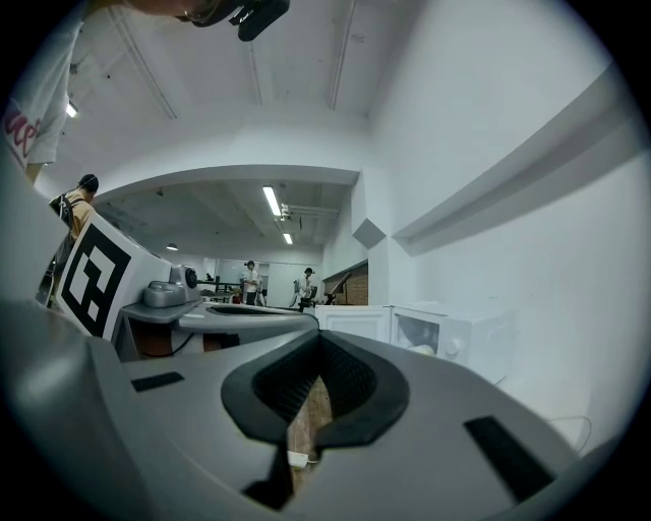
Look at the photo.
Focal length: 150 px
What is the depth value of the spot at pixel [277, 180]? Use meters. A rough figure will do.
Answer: The camera sees the spot at pixel [277, 180] at a depth of 2.86 meters.
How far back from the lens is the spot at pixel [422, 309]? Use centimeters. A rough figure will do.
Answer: The distance between the lens and the spot at pixel [422, 309] is 50 centimeters.
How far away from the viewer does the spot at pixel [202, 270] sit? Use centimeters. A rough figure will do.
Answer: The spot at pixel [202, 270] lies at roughly 508 centimeters from the camera.
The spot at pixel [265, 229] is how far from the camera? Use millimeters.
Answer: The distance from the camera to the spot at pixel [265, 229] is 5789 millimeters.
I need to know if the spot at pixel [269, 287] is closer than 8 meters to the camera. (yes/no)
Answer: yes
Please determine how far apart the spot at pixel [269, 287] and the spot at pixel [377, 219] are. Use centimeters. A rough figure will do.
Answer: The spot at pixel [269, 287] and the spot at pixel [377, 219] sit about 538 centimeters from each other.
